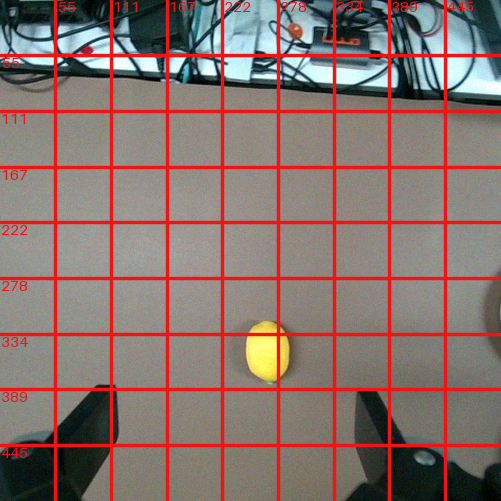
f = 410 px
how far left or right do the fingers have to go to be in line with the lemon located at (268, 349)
1.7 cm right
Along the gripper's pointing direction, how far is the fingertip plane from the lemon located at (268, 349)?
38.9 cm
